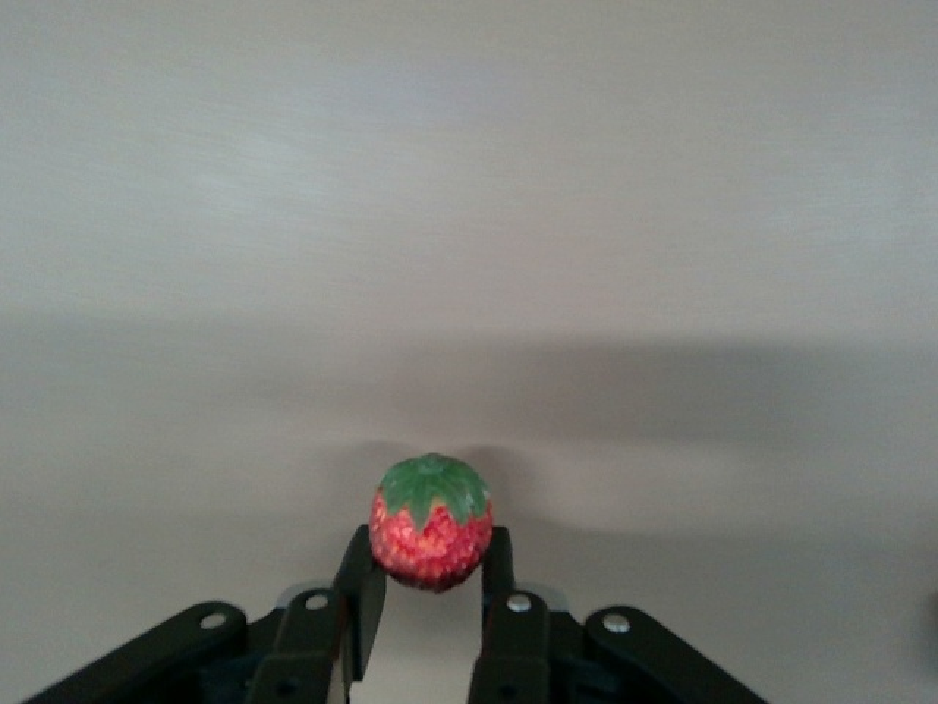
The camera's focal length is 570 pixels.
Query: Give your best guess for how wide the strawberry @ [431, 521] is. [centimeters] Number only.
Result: 3.0
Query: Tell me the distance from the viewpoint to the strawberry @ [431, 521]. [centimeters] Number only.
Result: 13.3
